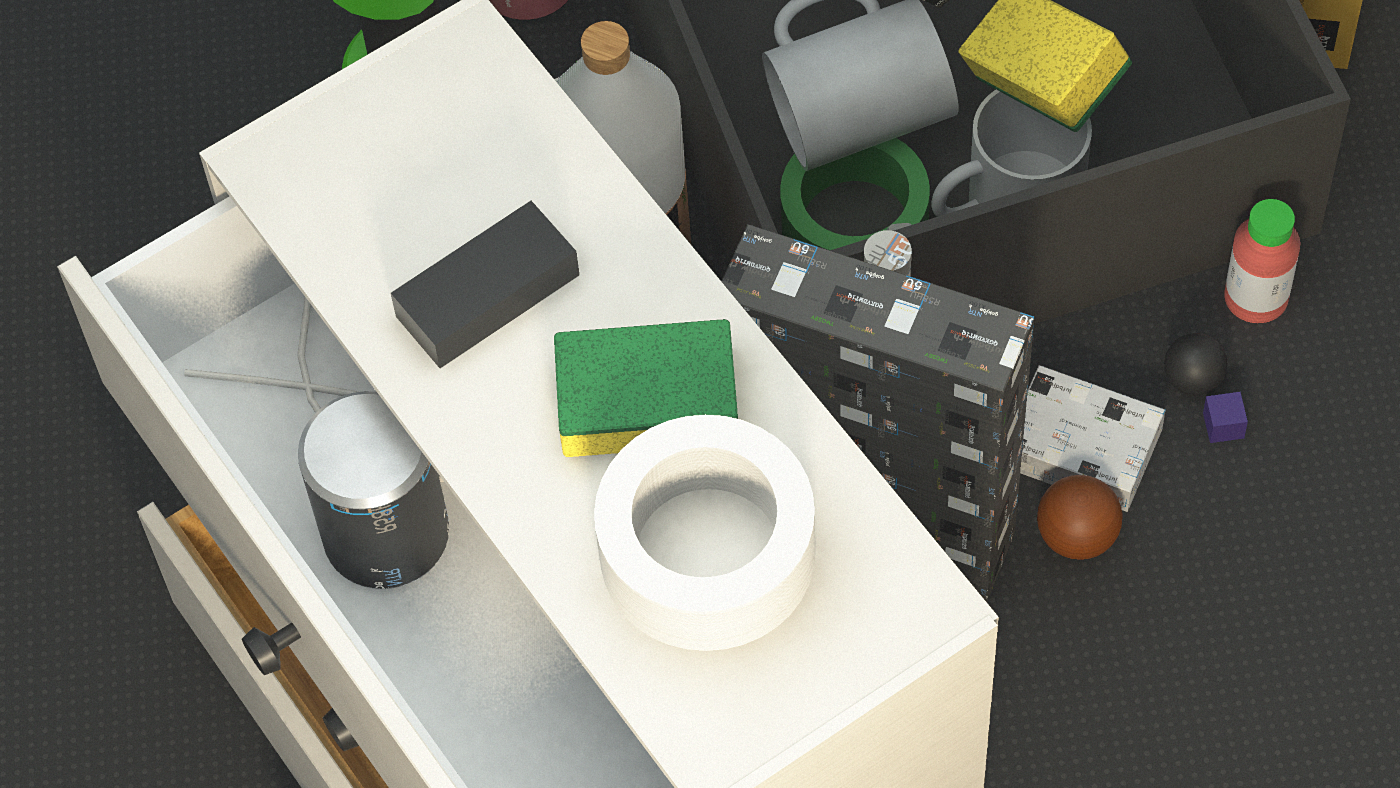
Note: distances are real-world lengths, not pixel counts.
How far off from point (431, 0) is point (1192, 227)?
54.4 cm

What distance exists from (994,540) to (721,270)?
1.064 ft

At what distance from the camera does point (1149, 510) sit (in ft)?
7.662

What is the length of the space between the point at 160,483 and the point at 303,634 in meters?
0.514

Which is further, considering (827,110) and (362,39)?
(362,39)

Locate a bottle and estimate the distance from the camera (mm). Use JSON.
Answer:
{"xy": [1263, 263], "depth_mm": 2337}

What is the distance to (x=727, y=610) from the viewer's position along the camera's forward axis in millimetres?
1766

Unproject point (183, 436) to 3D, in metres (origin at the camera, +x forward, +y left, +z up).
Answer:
(1.890, 0.283, -0.023)

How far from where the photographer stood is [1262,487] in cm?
234.0

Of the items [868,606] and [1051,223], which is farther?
[1051,223]

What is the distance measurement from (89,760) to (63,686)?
58 mm

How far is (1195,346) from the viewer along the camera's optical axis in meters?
2.347

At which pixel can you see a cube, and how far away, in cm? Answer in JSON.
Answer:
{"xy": [1225, 417], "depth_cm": 234.1}

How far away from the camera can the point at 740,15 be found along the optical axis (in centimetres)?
254.2

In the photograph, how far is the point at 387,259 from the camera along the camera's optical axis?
1.930 metres

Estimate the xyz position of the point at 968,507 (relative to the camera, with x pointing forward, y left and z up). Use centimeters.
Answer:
(219.8, -17.1, -7.2)

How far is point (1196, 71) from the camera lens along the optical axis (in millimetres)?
2503

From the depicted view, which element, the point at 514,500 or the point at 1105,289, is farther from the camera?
the point at 1105,289

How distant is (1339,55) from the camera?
2488 mm
